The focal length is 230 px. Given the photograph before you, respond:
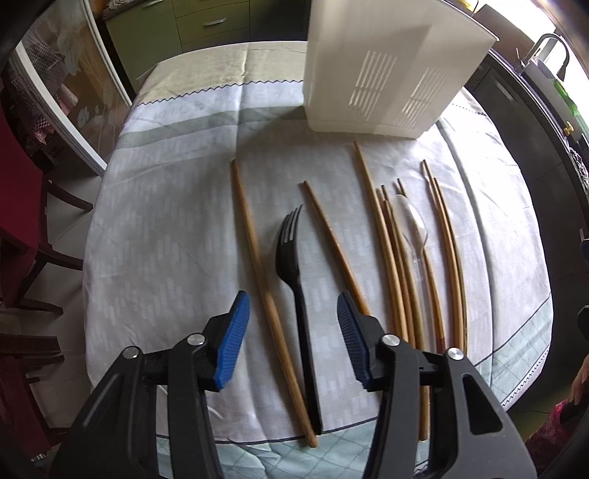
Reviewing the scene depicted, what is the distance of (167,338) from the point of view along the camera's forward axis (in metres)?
0.14

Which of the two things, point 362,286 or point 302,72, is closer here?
point 362,286

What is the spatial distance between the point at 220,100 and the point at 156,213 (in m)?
0.14

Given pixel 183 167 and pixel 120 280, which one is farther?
pixel 183 167

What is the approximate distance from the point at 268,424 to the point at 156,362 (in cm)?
10.9

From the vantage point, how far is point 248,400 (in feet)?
0.42

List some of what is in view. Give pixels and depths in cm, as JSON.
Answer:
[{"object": "slim black plastic fork", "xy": [292, 258], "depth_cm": 15.4}, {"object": "long wooden chopstick", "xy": [258, 258], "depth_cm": 15.8}]

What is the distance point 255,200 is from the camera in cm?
17.1

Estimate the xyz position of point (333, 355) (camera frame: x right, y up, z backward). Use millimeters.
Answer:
(29, -80, -143)

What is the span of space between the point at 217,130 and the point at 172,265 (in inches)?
5.11

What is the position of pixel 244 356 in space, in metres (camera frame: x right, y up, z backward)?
(-0.033, -0.079, -0.138)

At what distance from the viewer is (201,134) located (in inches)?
7.38

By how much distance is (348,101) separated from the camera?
0.513ft

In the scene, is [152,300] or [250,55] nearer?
[152,300]

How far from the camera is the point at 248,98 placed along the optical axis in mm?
205

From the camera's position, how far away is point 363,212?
6.90 inches

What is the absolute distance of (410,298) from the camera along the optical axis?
156 mm

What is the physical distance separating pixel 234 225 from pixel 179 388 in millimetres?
126
